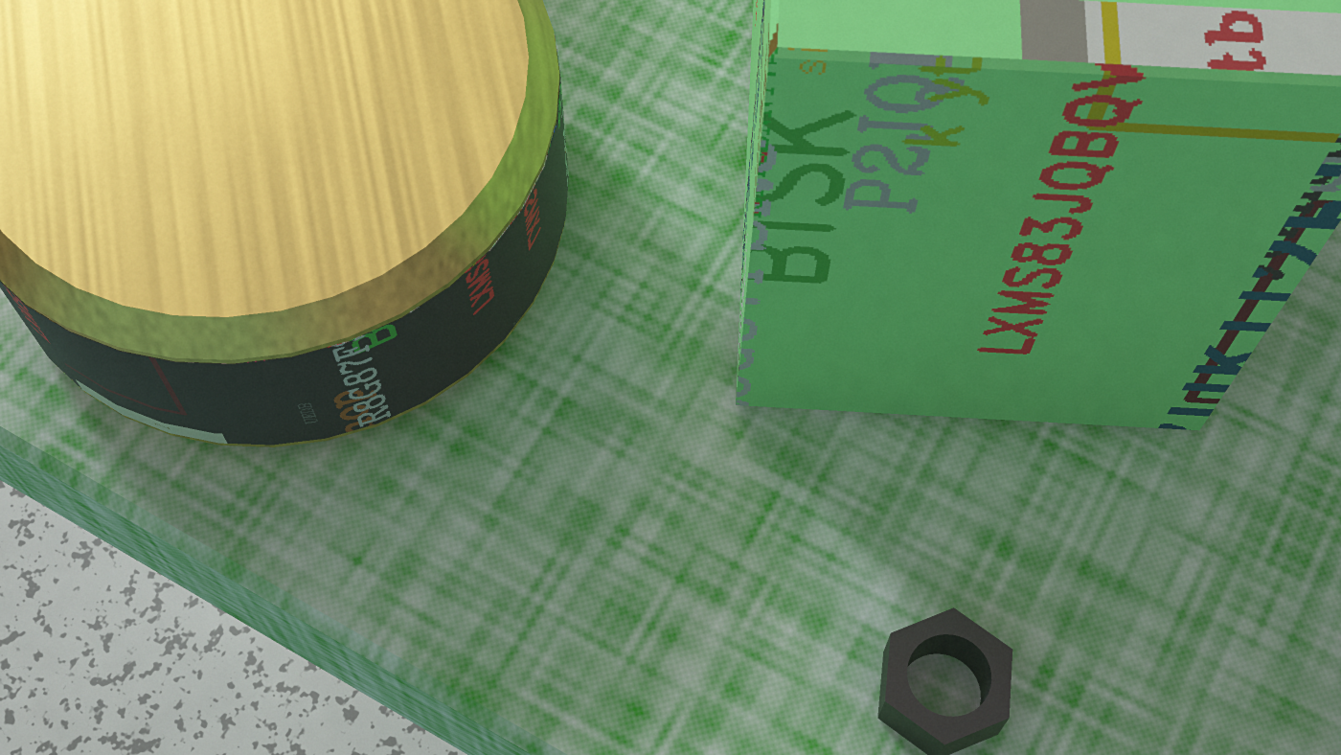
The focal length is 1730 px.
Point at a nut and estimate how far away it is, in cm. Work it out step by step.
Pixel: (960, 646)
Endpoints: (881, 677), (1010, 685)
Apparent span = sqrt((1010 - 881)^2 + (685 - 677)^2) = 129 px
Real span: about 1.7 cm
Distance from the camera = focal length * real span / apparent span = 1730 * 1.7 / 129 = 22.8 cm
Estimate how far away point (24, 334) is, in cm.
25.6
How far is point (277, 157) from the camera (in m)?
0.228
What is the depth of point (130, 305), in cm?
21.8
